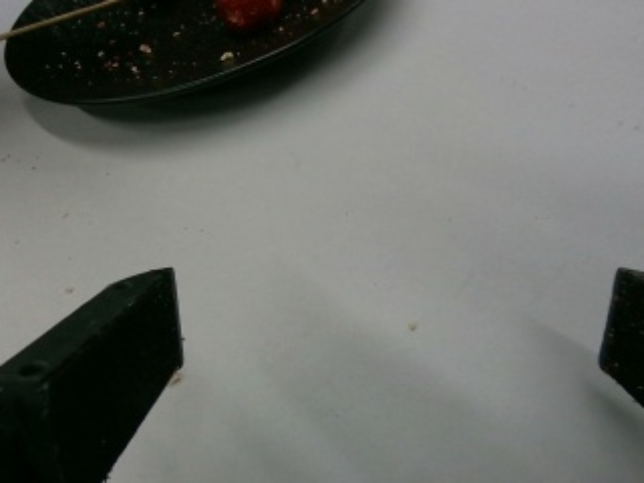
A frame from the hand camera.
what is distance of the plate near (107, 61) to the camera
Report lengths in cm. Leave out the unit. 22.0
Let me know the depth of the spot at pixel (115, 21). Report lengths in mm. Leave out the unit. 247
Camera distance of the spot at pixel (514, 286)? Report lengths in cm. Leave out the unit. 11.8
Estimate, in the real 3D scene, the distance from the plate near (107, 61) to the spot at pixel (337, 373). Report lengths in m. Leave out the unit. 0.195
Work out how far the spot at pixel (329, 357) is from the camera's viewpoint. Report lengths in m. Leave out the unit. 0.119
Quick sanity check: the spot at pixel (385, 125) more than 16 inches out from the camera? no
